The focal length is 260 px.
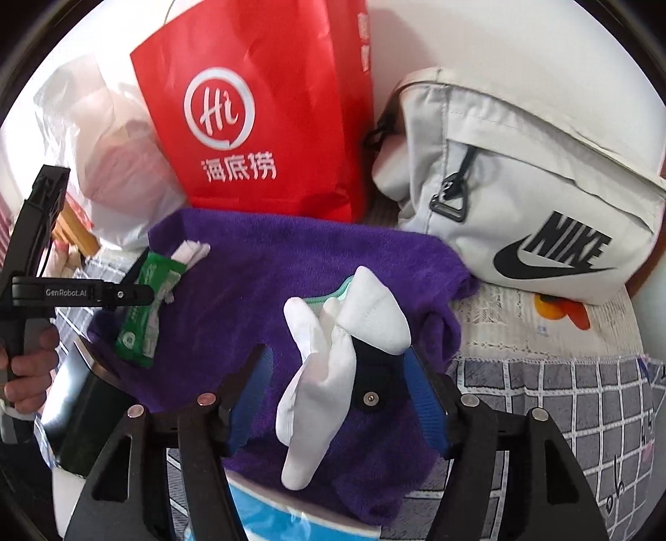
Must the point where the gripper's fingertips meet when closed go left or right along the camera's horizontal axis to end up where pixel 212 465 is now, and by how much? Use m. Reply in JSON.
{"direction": "left", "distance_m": 0.033}

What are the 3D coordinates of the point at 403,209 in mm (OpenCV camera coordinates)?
(63, -72, 236)

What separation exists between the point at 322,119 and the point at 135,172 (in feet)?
0.862

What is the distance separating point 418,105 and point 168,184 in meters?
0.322

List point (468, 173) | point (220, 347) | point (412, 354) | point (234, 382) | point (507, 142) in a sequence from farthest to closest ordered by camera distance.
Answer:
point (220, 347) → point (468, 173) → point (507, 142) → point (412, 354) → point (234, 382)

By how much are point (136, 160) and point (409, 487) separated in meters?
0.426

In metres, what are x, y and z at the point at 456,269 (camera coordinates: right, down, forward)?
(0.090, -0.011, 0.182)

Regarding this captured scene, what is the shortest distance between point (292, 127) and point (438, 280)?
0.168 m

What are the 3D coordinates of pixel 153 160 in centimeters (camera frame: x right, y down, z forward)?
(-25.5, -17.0, 25.5)

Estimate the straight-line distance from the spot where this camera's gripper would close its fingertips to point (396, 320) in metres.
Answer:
0.036

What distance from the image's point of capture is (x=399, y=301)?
0.210 metres

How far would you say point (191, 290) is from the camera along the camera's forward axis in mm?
242

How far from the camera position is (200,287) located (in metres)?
0.244

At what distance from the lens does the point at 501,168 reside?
0.149 meters

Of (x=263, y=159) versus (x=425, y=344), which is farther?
(x=263, y=159)

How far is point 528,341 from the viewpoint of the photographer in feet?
0.581

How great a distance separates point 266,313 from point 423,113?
0.694 ft

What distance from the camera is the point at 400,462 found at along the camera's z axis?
11.2 centimetres

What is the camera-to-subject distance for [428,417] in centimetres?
7.9

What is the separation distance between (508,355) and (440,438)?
15.1 centimetres

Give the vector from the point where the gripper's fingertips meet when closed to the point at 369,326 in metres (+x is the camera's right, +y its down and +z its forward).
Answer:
(0.016, -0.013, 0.007)

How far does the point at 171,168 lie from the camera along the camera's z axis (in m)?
0.281

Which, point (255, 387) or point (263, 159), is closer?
point (255, 387)

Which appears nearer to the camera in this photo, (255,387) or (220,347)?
(255,387)

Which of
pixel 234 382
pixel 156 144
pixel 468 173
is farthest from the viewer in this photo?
pixel 156 144

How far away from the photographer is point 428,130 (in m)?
0.167

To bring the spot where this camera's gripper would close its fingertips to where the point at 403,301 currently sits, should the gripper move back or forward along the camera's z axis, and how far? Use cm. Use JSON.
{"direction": "forward", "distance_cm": 7.8}
